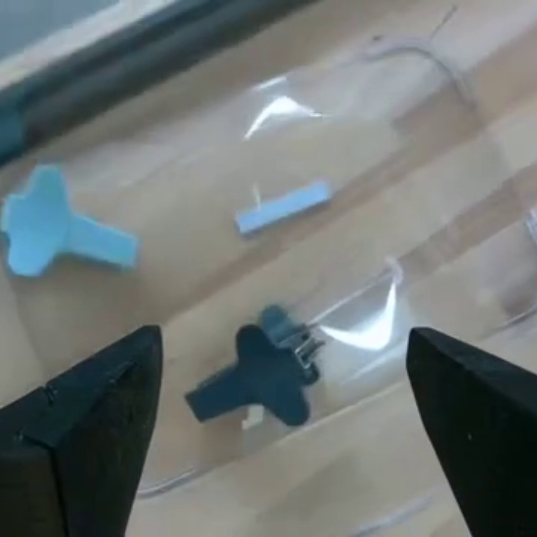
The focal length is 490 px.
For someone facing the lens head-on, which arm, left or right, could reach the light blue staple remover at <61, 236> without crossing their body?
A: right B: left
Answer:
A
Turn this photo 90° to the right: does the light blue staple remover at <61, 236> end up below or above the dark blue staple remover at <261, 375>?
A: below B: above
Answer:
B
